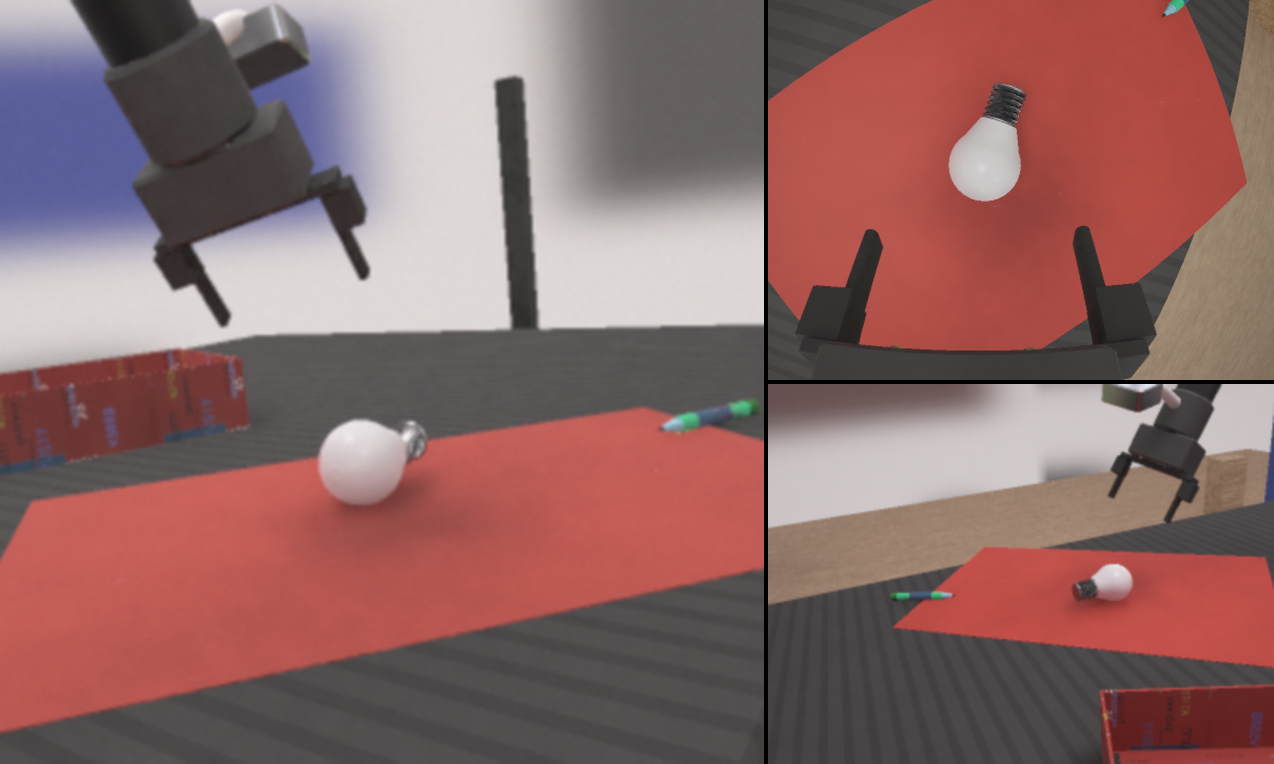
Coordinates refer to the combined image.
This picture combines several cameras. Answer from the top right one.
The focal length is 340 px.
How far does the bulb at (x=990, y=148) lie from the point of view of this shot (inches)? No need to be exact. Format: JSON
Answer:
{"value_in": 8}
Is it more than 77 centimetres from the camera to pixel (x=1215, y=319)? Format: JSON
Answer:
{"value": true}
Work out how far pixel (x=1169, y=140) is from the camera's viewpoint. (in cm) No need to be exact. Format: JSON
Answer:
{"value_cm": 30}
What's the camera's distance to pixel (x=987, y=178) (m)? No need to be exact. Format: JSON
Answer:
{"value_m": 0.21}
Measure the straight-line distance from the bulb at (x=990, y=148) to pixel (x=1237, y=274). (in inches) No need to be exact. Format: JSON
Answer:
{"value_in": 80}
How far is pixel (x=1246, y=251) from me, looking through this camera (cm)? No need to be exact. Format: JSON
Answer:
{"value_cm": 168}
